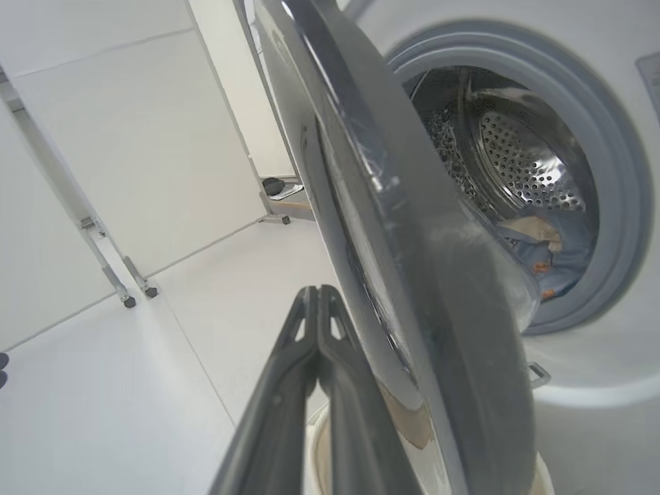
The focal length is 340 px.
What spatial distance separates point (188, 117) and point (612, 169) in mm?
1996

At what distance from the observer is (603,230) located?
263 mm

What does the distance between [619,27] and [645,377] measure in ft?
0.88

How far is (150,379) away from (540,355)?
3.694 feet

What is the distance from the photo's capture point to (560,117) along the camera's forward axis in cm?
25.4

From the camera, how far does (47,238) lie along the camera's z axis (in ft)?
5.12

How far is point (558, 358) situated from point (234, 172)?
1.99m

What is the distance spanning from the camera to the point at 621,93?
21.4cm

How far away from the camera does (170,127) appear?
179.1 centimetres

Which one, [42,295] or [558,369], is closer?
[558,369]

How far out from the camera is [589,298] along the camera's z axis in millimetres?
297

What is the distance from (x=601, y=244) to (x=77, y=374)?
5.172 ft

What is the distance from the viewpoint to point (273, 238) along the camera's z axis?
1.98 meters

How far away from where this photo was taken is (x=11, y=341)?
1.53 meters

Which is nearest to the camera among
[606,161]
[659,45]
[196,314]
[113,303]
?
[659,45]

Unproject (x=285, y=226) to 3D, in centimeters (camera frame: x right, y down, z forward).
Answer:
(-28.0, -13.2, 211.0)

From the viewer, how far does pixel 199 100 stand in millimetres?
1855

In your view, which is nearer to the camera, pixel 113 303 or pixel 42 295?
pixel 42 295

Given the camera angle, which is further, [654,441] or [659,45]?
[654,441]

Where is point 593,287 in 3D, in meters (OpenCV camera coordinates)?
(0.224, 0.034, 0.289)

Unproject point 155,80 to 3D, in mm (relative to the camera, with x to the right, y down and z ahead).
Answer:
(-907, -868, 1698)

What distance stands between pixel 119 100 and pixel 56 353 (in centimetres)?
122.0

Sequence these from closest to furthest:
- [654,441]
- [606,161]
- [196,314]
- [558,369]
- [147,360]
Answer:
[606,161] < [654,441] < [558,369] < [147,360] < [196,314]
